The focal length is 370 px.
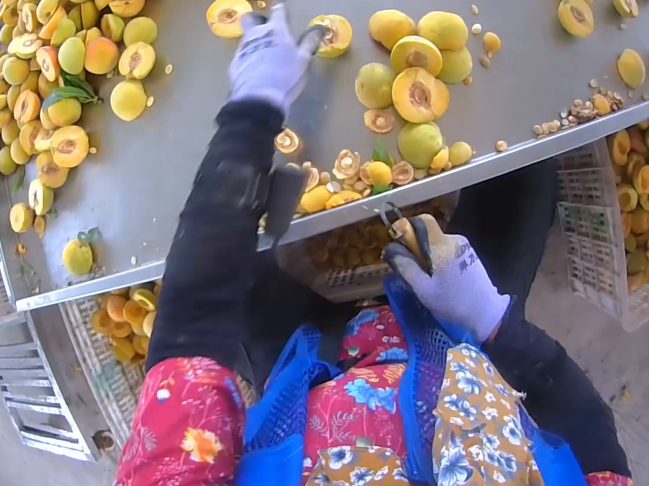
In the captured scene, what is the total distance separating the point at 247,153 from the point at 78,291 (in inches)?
15.99

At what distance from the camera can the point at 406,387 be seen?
313 mm

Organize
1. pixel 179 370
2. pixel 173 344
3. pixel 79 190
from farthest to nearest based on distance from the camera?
pixel 79 190, pixel 173 344, pixel 179 370

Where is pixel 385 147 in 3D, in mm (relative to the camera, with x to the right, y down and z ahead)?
(79, -118, 444)

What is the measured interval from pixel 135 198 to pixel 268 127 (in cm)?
30.5

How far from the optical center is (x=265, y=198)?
1.106ft

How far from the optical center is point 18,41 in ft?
1.334

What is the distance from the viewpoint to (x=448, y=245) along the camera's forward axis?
1.122 ft

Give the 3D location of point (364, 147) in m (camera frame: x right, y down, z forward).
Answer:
(0.056, -0.129, 0.487)

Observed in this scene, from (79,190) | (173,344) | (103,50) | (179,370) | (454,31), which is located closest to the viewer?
(179,370)

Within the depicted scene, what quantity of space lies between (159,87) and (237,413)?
0.459m

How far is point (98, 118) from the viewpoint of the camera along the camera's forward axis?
491 mm

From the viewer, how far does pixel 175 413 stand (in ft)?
0.758

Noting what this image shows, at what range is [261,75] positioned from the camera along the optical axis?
32.0 cm

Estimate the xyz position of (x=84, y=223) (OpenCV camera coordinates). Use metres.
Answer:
(-0.405, -0.026, 0.521)

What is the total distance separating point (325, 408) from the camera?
0.294 meters

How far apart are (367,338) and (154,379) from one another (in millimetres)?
290

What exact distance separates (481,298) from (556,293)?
72.3cm

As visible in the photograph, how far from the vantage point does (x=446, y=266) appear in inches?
13.27

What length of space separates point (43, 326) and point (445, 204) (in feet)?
4.219

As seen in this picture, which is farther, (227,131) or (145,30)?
(145,30)

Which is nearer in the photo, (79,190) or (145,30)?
(145,30)
